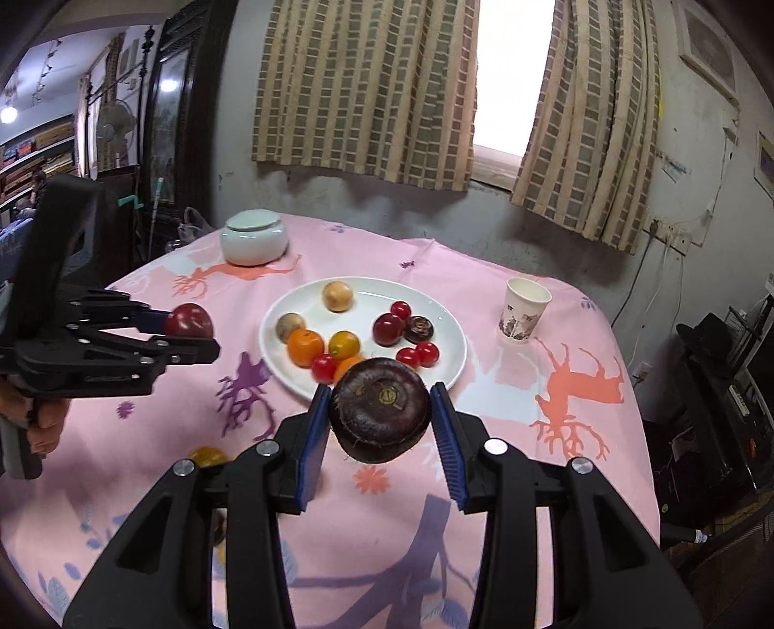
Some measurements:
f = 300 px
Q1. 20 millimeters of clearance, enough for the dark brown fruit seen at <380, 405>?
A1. No.

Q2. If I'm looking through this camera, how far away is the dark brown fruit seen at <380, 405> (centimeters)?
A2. About 10.6 centimeters.

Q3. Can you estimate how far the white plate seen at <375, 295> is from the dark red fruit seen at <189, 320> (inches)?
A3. About 12.2 inches.

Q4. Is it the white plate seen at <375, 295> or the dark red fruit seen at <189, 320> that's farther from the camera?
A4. The white plate.

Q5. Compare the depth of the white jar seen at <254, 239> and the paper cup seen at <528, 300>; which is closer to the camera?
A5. The paper cup.

